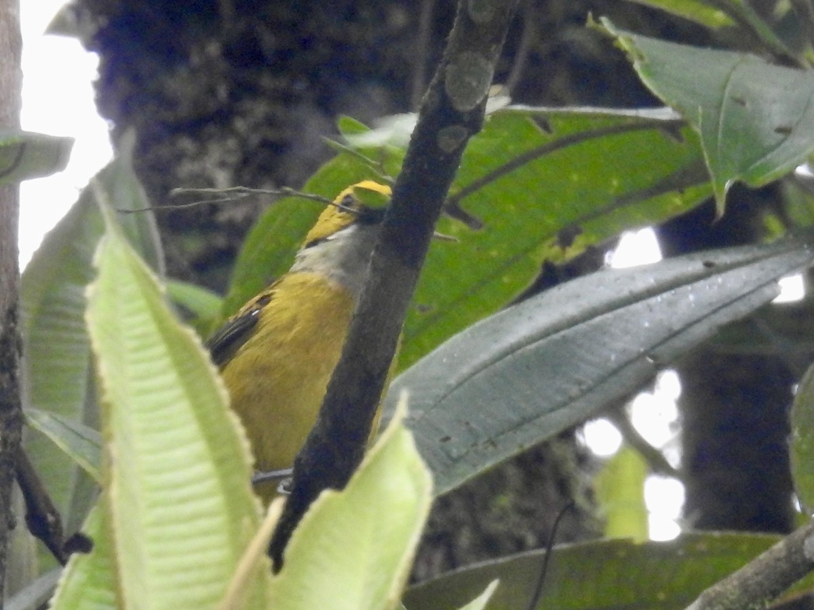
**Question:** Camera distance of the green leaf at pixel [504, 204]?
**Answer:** 46.3 cm

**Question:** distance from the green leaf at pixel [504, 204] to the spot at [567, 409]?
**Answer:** 7.9 cm

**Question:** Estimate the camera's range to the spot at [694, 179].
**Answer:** 45.9 cm

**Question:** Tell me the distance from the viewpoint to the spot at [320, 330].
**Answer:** 52.0 cm

